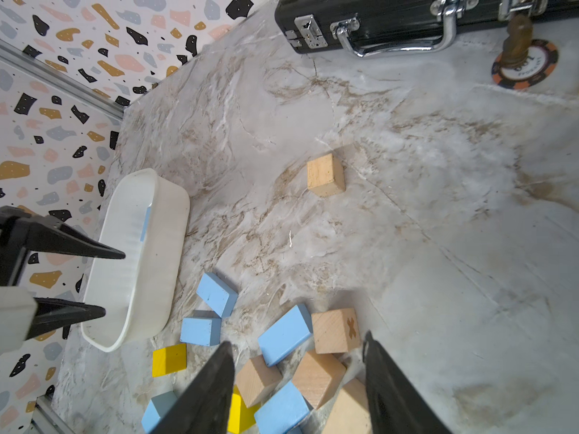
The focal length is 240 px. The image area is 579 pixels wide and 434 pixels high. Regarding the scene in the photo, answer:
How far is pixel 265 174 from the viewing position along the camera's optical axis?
33.1 cm

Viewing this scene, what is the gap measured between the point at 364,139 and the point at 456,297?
16.1 cm

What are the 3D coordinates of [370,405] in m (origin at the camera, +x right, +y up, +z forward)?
(0.030, -0.064, 0.088)

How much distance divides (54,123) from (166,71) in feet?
1.09

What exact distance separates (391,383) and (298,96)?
1.071ft

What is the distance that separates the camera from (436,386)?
17.5 cm

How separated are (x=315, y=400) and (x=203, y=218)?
28.1 centimetres

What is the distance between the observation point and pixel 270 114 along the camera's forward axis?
1.161 ft

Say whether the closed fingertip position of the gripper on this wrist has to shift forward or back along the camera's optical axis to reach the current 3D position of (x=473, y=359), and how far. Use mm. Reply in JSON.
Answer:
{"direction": "forward", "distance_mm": 71}

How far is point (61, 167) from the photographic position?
67.7 centimetres

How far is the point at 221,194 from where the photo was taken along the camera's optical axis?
37.6cm

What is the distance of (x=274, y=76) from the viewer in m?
0.37

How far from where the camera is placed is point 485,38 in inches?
8.20

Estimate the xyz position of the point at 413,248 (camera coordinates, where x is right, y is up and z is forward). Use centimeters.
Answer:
(10.7, -2.5, 20.5)

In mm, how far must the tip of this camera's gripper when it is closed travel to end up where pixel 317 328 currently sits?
120

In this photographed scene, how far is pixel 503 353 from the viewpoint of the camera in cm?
15.9

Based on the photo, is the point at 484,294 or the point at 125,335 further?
the point at 125,335

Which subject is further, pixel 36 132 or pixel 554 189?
pixel 36 132

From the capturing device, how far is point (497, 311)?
165mm

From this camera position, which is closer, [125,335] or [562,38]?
[562,38]

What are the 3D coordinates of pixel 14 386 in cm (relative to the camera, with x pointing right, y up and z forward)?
(-62.0, -35.8, 58.0)

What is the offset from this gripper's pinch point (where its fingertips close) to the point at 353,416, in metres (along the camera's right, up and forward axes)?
(0.042, -0.086, 0.081)

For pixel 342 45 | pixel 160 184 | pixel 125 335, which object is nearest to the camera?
pixel 342 45

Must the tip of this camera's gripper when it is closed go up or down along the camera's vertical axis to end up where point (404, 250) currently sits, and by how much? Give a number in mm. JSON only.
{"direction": "up", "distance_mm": 23}

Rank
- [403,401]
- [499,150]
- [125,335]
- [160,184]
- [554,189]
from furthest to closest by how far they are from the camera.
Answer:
[160,184] > [125,335] > [499,150] > [554,189] > [403,401]

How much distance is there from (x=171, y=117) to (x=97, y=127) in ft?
1.24

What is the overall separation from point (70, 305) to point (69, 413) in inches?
16.49
